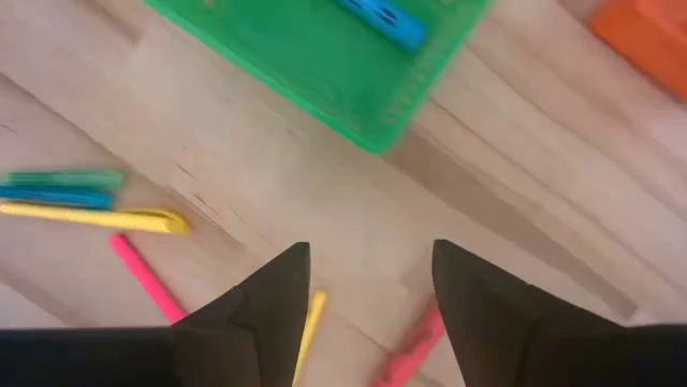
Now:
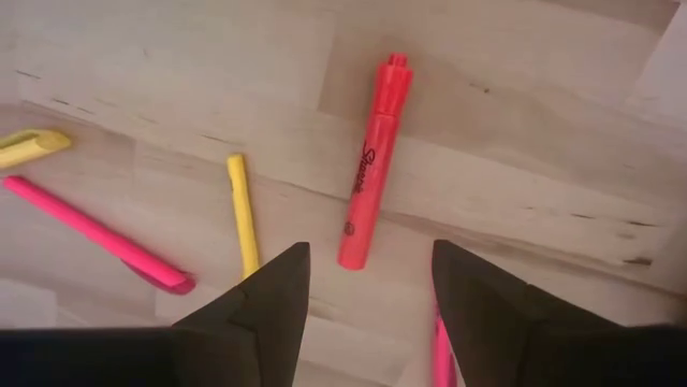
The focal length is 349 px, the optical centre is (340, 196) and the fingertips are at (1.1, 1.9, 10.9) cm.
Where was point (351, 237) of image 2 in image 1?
[386, 382]
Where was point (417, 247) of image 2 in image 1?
out of view
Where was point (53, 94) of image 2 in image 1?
[196, 191]
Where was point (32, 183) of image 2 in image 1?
[132, 244]
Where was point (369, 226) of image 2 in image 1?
[405, 380]
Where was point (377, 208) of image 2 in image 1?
[416, 370]
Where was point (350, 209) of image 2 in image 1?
[392, 360]
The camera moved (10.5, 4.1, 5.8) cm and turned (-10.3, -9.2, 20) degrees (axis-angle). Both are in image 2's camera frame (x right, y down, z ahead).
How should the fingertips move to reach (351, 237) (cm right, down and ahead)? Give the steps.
Same point in image 1: (386, 382)
Lens distortion: small
Corrected for the turn = (386, 382) rotated by (10.3, 9.2, -20) degrees = (488, 280)
Shift in x = 488 − 351 = 137 px
Pixels from centre = 488 − 340 = 148 px
Depth = (focal length × move right − pixels from centre × move ahead) / shift = (349 × 10.5 − 148 × 5.8) / 137 = (3664.5 − 858.4) / 137 = 2806.1 / 137 = 20.5 cm
Right of the camera = (x − centre x) × depth / focal length = (351 − 340) × 20.5 / 349 = 0.6 cm
Down from the camera = (y − centre y) × depth / focal length = (237 − 196) × 20.5 / 349 = 2.4 cm
From the fingertips = (right, down, depth) − fingertips = (0.6, 2.4, 20.5) − (1.1, 1.9, 10.9) = (-0.5, 0.5, 9.6) cm
Between the fingers? no
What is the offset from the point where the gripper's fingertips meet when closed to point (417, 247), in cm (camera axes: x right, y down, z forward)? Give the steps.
Same point in image 1: out of view, so can't triangulate
Depth ≈ 21.7 cm
Right of the camera = (x − centre x) × depth / focal length = (417 − 340) × 21.7 / 349 = 4.8 cm
Down from the camera = (y − centre y) × depth / focal length = (247 − 196) × 21.7 / 349 = 3.2 cm
From the fingertips = (right, down, depth) − fingertips = (4.8, 3.2, 21.7) − (1.1, 1.9, 10.9) = (3.7, 1.3, 10.8) cm
Between the fingers? no
